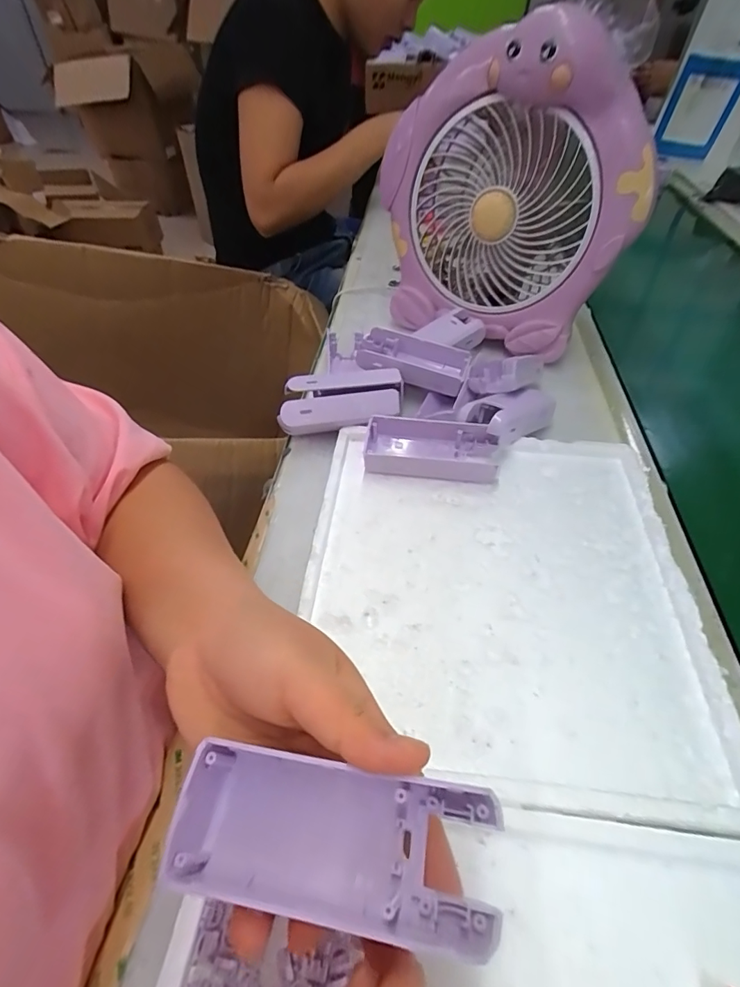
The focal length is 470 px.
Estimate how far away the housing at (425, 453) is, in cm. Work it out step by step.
Edges: (365, 442), (502, 456)
True size ≈ 11.5 cm
Apparent size = sqrt((502 - 365)^2 + (456 - 442)^2) = 138 px
Distance = focal length * true size / apparent size = 470 * 11.5 / 138 = 39.2 cm
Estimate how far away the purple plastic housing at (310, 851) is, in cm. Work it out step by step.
Edges: (164, 851), (500, 914)
True size ≈ 11.8 cm
Apparent size = sqrt((500 - 164)^2 + (914 - 851)^2) = 342 px
Distance = focal length * true size / apparent size = 470 * 11.8 / 342 = 16.2 cm
